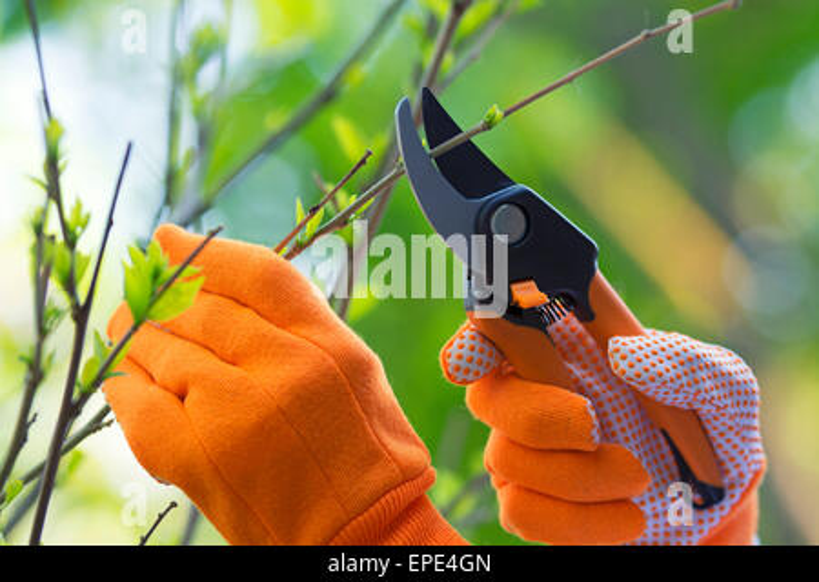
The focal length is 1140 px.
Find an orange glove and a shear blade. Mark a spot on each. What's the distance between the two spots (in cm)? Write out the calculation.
Orange glove: at (272, 411), depth ~ 41.5 cm
Shear blade: at (435, 188), depth ~ 43.4 cm
Offset across the image ~ 10.3 cm
Depth offset = 43.4 - 41.5 = 1.9 cm
Distance = sqrt(offset across the image**2 + depth offset**2) = sqrt(10.3**2 + 1.9**2) = 10.5 cm
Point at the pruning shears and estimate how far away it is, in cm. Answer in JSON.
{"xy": [534, 275], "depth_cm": 45.6}
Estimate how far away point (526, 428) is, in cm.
46.9
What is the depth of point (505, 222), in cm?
44.6
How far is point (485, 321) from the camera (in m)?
0.459
